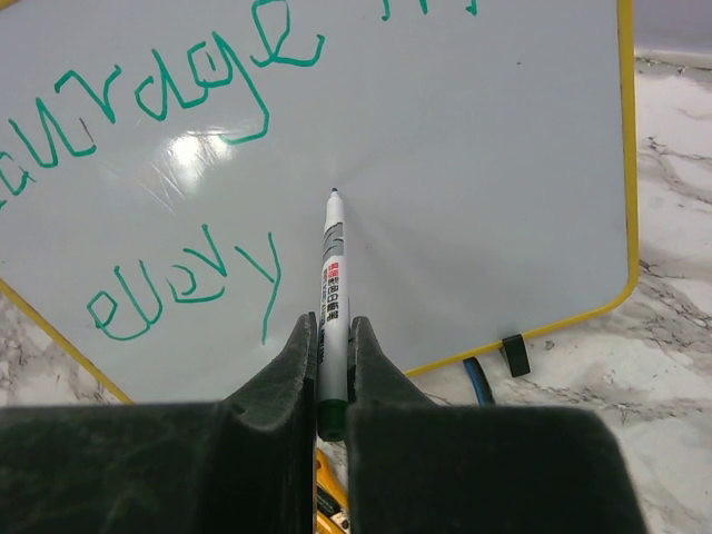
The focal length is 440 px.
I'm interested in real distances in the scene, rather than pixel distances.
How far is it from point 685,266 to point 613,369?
0.308 feet

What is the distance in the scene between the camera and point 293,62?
19.1 centimetres

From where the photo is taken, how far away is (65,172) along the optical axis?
21.1 centimetres

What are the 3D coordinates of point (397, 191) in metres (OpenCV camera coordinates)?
(0.020, -0.041, 0.228)

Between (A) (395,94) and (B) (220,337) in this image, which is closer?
(A) (395,94)

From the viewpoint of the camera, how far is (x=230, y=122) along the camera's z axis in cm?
20.4

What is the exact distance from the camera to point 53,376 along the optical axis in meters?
0.43

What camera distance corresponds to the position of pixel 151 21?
179 mm

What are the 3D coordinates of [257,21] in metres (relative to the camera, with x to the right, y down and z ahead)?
(-0.043, -0.105, 0.182)

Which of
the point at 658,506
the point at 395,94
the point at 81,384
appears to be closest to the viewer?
the point at 395,94

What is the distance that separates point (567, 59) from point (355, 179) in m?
0.11

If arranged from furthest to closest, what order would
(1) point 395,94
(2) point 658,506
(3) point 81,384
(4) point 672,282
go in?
(3) point 81,384
(4) point 672,282
(2) point 658,506
(1) point 395,94

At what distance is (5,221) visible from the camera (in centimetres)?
22.3

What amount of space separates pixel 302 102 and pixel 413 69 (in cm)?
5.3

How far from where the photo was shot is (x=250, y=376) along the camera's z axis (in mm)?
293

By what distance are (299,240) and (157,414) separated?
207 millimetres

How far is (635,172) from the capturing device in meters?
0.23

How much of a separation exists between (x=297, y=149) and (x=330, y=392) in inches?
5.48

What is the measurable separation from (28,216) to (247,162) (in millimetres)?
118

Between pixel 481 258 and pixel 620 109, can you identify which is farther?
pixel 481 258

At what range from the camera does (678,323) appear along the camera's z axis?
286 millimetres

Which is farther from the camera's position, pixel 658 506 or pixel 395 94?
pixel 658 506

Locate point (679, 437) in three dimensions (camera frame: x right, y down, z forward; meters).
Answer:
(0.190, 0.099, 0.255)
